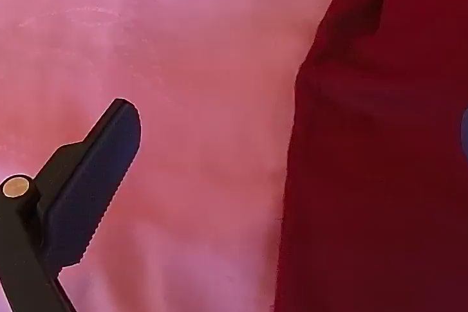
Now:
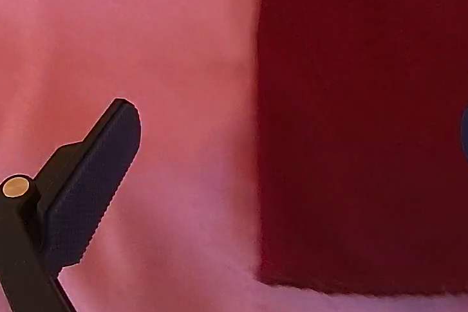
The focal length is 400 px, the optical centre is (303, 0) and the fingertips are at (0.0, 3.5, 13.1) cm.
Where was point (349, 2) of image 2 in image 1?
[370, 135]
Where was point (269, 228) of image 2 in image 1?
[281, 299]
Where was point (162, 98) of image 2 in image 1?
[211, 194]
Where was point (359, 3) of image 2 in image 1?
[378, 136]
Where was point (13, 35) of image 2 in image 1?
[79, 116]
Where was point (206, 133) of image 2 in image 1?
[244, 227]
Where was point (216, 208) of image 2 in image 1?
[246, 284]
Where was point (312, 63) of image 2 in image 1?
[334, 182]
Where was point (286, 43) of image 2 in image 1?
[314, 163]
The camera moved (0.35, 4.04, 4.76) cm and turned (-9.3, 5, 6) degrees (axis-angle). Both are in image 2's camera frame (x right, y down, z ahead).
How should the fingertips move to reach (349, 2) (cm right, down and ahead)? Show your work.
Match in image 1: (370, 135)
Lens distortion: too large to triangulate
Depth by eye: about 20.6 cm
Right of the camera = (x - centre x) * depth / focal length = (349 - 303) * 20.6 / 400 = 2.4 cm
Down from the camera = (y - centre y) * depth / focal length = (2 - 0) * 20.6 / 400 = 0.1 cm
Offset = (right, down, depth) - fingertips = (2.4, 0.1, 20.6) - (0.0, 3.5, 13.1) = (2.4, -3.4, 7.5) cm
Between the fingers? no
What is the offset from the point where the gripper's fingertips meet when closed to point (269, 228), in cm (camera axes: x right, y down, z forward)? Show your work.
Match in image 1: (281, 299)
Lens distortion: too large to triangulate
Depth by eye: about 13.7 cm
Right of the camera: about -1.3 cm
Down from the camera: about 8.9 cm
Offset = (right, down, depth) - fingertips = (-1.3, 8.9, 13.7) - (0.0, 3.5, 13.1) = (-1.3, 5.4, 0.6) cm
Between the fingers? no
